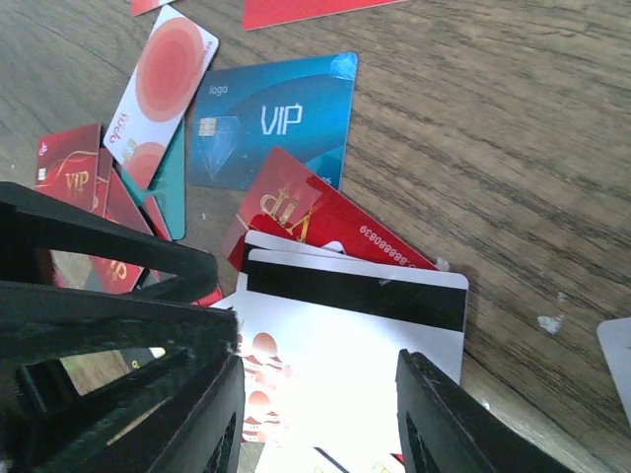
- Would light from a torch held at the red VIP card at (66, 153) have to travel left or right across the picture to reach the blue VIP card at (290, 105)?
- right
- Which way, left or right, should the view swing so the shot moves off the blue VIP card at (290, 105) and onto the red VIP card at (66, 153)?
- left
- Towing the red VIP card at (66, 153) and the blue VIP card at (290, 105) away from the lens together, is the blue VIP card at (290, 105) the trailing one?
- yes
